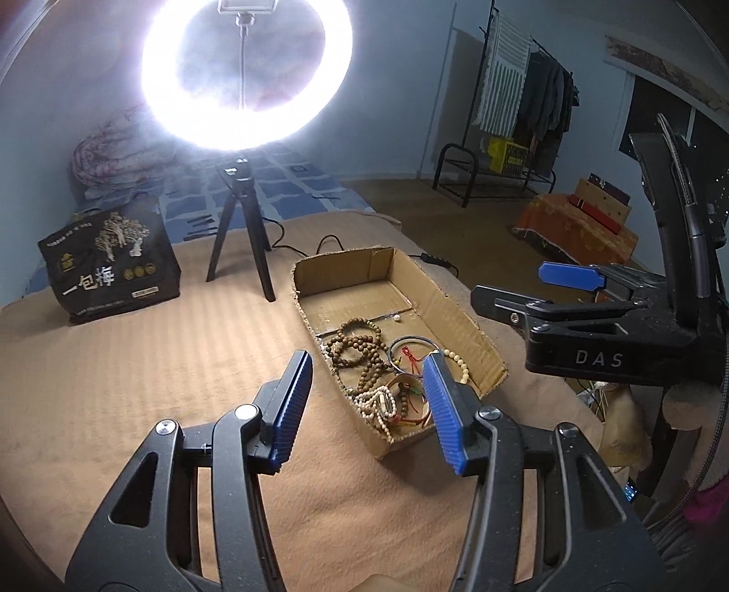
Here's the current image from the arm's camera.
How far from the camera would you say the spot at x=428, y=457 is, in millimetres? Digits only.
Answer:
246
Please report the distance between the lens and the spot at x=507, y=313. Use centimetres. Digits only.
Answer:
13.4
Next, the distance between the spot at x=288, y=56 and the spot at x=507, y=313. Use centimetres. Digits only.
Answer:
35.2
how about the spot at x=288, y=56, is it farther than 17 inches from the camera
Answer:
No.
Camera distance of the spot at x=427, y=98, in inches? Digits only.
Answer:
66.8
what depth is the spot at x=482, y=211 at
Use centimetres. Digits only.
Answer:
176.2
